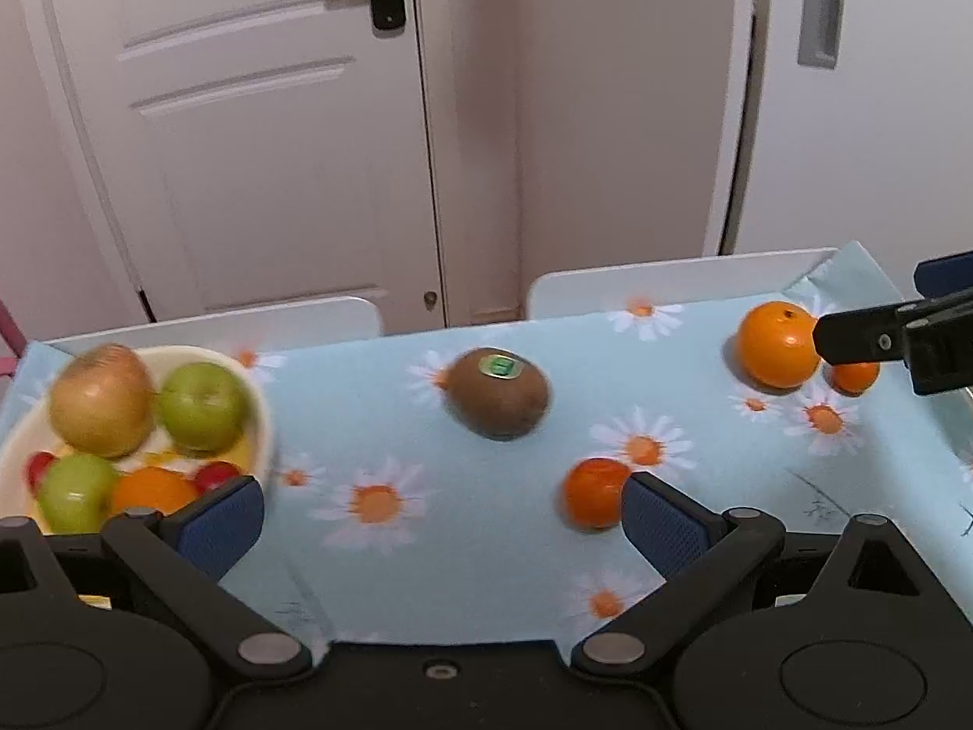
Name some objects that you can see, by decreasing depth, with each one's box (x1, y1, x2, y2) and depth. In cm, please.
white chair: [526, 249, 835, 319]; 40.4 cm
white chair: [48, 297, 382, 356]; 39.8 cm
orange fruit: [736, 301, 820, 389]; 32.5 cm
orange fruit: [831, 362, 880, 395]; 32.2 cm
brown kiwi: [444, 347, 551, 440]; 32.1 cm
green apple: [156, 361, 249, 456]; 31.1 cm
yellow red apple: [48, 344, 154, 459]; 30.1 cm
small red fruit: [25, 451, 56, 497]; 29.6 cm
small red fruit: [191, 461, 241, 494]; 28.6 cm
orange fruit: [562, 457, 631, 529]; 27.1 cm
green apple: [38, 453, 120, 534]; 25.6 cm
orange fruit: [110, 466, 198, 515]; 25.2 cm

